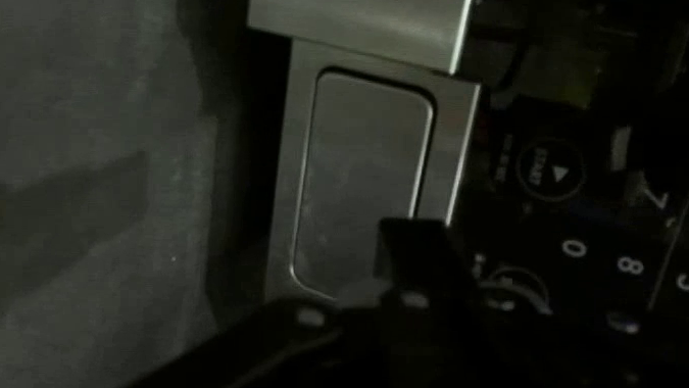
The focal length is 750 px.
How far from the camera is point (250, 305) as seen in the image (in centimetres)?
26.4

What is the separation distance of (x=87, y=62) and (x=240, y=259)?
0.101m

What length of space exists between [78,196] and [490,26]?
100 mm

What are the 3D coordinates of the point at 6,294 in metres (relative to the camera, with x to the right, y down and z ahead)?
(-0.075, 0.022, 0.161)

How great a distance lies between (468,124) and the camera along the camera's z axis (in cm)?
18.5

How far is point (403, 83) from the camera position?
0.188 m

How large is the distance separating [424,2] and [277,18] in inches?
1.41

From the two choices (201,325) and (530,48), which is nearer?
(530,48)

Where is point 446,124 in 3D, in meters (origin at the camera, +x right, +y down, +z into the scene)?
(0.025, -0.017, 0.187)

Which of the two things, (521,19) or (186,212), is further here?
(186,212)

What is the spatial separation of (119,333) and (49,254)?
43mm

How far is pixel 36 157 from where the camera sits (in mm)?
156

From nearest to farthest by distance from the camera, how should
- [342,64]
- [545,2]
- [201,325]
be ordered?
[545,2]
[342,64]
[201,325]

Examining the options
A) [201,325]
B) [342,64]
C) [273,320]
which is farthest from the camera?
[201,325]

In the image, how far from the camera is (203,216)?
22.0 cm

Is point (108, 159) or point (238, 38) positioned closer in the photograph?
point (108, 159)

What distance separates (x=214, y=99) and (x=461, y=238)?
3.03 inches

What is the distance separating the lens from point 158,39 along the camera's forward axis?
0.587ft

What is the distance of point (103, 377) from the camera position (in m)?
0.203

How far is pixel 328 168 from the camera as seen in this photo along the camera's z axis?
0.202 metres

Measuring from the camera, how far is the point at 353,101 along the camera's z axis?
0.192 meters

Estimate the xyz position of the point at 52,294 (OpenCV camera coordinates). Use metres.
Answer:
(-0.070, 0.024, 0.173)
